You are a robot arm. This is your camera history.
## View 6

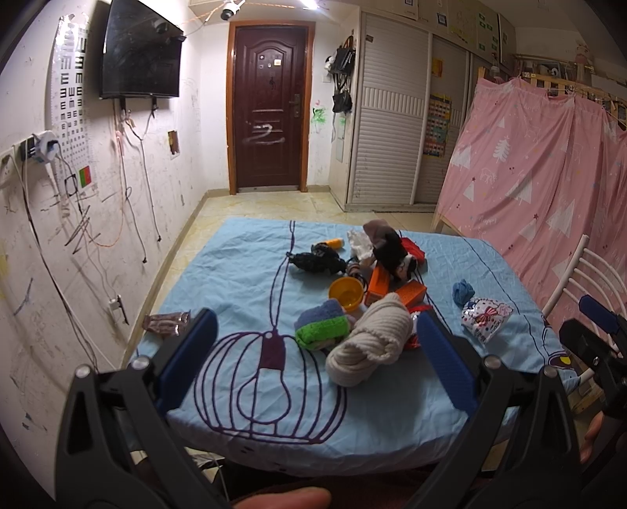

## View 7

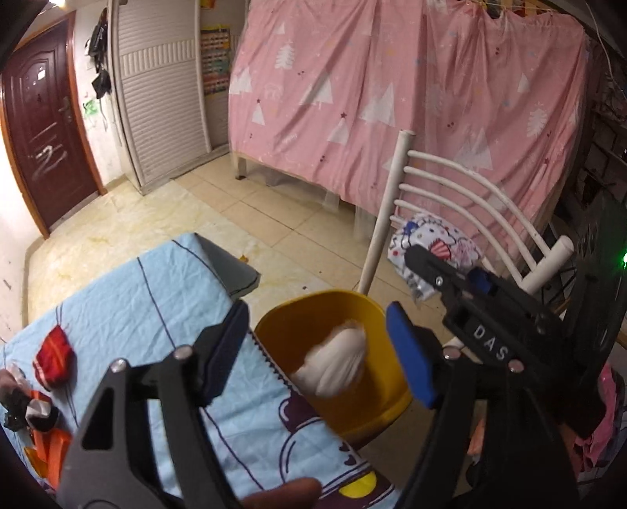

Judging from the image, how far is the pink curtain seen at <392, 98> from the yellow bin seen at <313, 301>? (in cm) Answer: roughly 103.9 centimetres
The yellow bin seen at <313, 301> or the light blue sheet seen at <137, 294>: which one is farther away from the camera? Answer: I'd go with the yellow bin.
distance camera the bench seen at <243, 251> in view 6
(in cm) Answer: Roughly 37.3 centimetres from the viewpoint.
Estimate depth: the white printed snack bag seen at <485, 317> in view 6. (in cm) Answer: Roughly 22.7 centimetres.
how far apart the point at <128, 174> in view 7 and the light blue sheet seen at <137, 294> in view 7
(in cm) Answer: Close to 224.6 centimetres.
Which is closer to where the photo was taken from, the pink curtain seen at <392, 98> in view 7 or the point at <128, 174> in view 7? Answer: Should be the pink curtain seen at <392, 98> in view 7.
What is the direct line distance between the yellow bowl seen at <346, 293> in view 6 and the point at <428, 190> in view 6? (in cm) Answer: That's roughly 259.7 centimetres.
